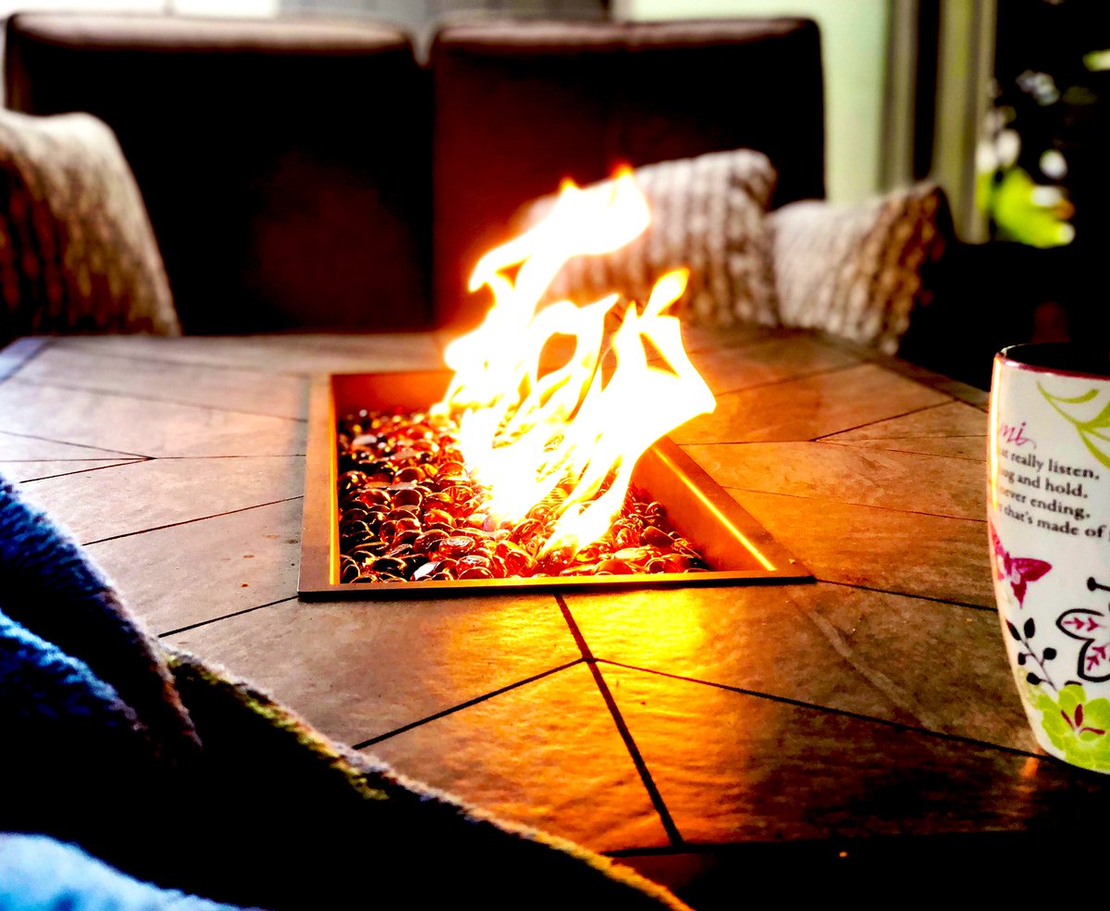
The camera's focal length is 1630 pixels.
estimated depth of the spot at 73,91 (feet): 7.3
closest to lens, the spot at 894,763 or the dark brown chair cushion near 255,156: spot at 894,763
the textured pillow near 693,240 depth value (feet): 7.0
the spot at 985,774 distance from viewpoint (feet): 2.8
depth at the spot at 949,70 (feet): 9.1
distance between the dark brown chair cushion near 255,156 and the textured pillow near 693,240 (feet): 2.1
